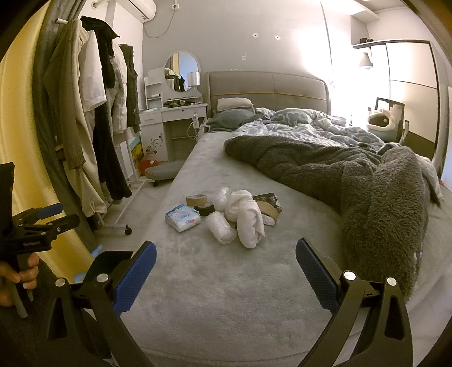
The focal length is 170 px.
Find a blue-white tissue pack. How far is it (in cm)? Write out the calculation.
Position in the image: (183, 217)
Edges: (169, 224), (196, 210)
Size in pixels = sqrt((196 - 169)^2 + (224 - 210)^2) = 30 px
Real size ≈ 6.3 cm
Distance = focal length * real size / size in pixels = 170 * 6.3 / 30 = 35.7 cm
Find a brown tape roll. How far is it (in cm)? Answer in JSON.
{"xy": [196, 200], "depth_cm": 37.5}
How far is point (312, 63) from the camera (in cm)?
158.5
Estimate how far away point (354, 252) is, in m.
0.19
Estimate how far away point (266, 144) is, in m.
0.53
